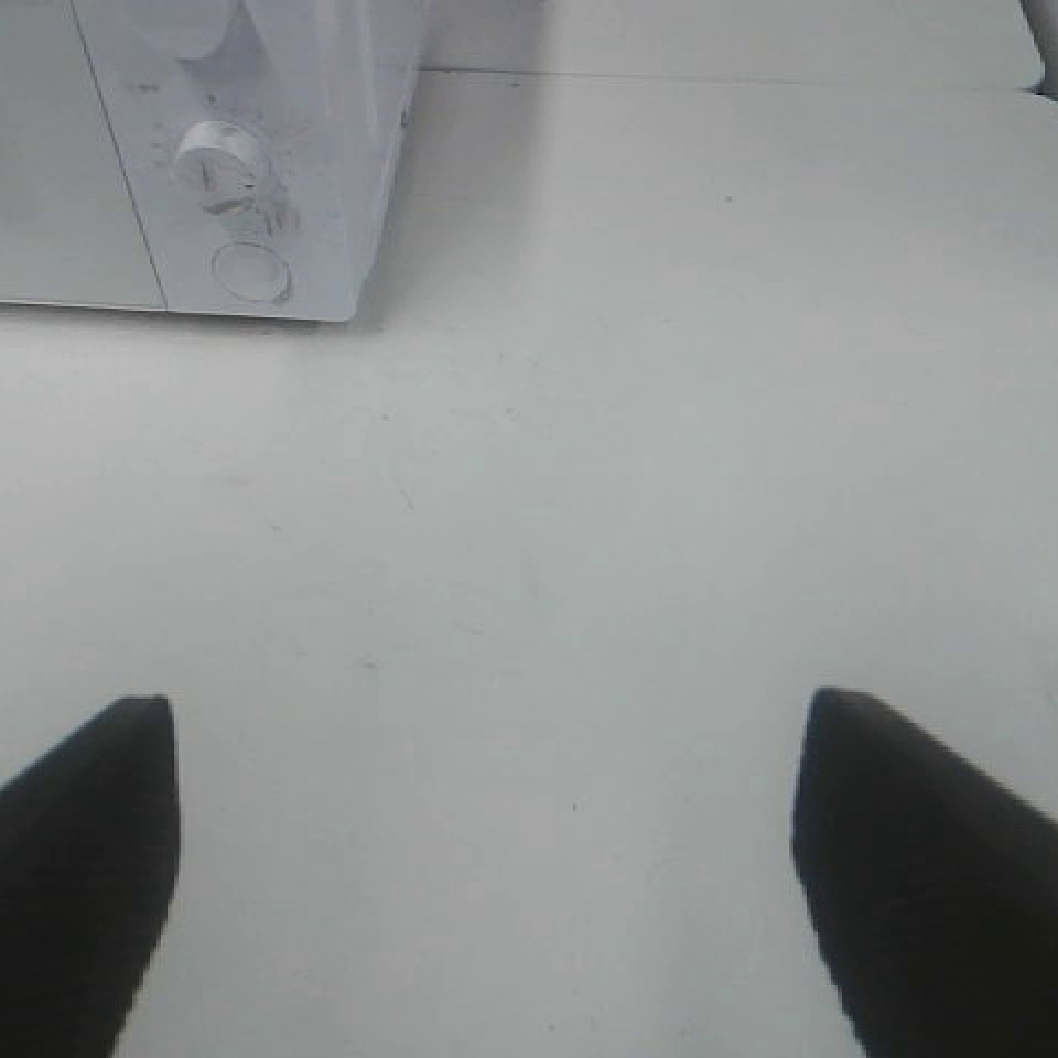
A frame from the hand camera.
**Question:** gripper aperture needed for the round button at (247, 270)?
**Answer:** ~0.036 m

